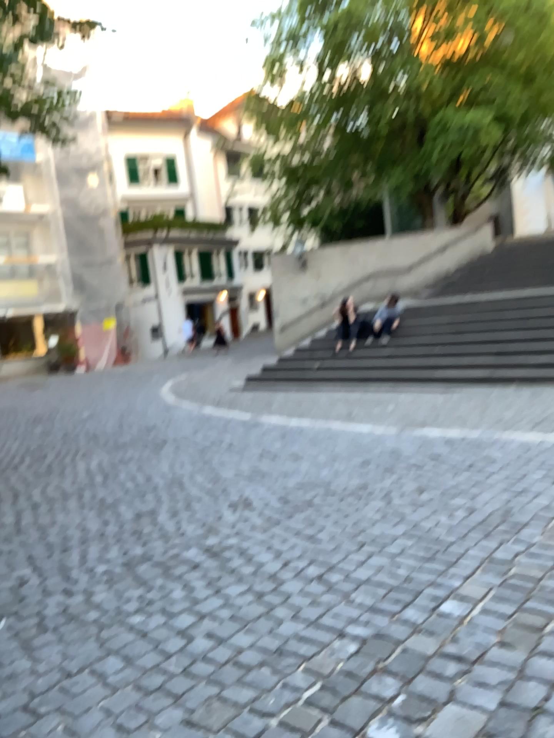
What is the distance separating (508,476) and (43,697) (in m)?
3.50

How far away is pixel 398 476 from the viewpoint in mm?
4910

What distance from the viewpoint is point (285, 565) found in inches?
132

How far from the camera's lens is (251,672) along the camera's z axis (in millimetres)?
2396

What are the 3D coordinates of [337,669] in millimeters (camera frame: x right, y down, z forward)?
(235, 1171, 2352)

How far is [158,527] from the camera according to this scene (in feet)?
14.0

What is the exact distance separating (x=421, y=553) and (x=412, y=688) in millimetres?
1199

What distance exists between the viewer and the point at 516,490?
428 centimetres

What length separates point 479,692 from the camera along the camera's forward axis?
2.13 meters

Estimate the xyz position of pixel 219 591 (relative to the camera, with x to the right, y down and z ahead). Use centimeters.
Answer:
(-29, 116, 313)

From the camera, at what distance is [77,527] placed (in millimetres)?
4480

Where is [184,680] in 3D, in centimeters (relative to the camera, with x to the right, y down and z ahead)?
(-35, 124, 239)

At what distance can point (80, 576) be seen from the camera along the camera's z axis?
3.56 m

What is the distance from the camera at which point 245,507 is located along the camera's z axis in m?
4.48

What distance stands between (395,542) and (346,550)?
0.29 metres

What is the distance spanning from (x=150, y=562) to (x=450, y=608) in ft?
5.80
